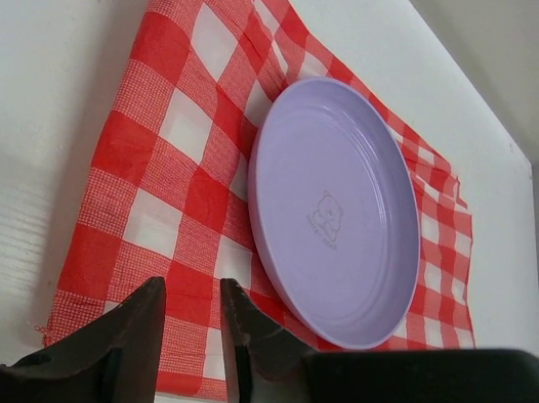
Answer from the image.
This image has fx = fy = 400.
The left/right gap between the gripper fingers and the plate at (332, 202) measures 0.100 m right.
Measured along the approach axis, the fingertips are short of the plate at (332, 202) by 0.142 m.
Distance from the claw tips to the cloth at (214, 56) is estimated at 0.142 m.
